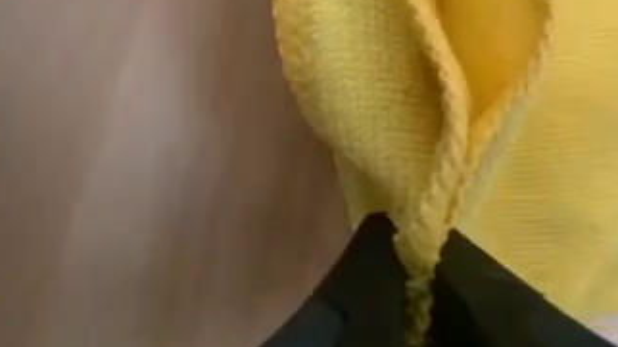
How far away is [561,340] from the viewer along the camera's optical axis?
0.064m

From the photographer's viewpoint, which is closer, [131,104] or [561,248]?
[131,104]

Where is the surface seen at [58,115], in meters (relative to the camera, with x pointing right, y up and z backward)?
(-0.044, 0.010, -0.112)

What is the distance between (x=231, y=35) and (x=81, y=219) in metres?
0.046

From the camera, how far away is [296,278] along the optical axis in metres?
0.134

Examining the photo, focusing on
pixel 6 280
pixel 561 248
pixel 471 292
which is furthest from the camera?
pixel 561 248

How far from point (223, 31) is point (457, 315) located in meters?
0.079

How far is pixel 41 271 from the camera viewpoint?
0.362ft

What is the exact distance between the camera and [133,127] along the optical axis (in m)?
0.118

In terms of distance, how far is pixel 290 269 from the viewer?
0.436ft

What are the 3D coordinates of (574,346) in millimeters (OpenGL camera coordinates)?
(27, -18, -63)

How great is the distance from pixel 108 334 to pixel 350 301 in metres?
0.060

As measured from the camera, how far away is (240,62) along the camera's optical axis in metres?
0.129

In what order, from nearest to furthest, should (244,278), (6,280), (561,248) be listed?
(6,280)
(244,278)
(561,248)

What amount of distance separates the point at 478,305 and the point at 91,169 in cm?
7.4

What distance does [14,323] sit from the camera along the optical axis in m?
0.108

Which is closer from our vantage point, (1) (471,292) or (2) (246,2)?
(1) (471,292)

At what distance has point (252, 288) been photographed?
0.422ft

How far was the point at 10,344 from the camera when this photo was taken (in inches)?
4.25

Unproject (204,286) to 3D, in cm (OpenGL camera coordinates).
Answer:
(-2.0, -2.2, -12.4)

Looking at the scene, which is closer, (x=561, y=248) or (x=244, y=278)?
(x=244, y=278)

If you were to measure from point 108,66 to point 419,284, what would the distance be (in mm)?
69

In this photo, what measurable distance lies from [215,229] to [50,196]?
31 millimetres
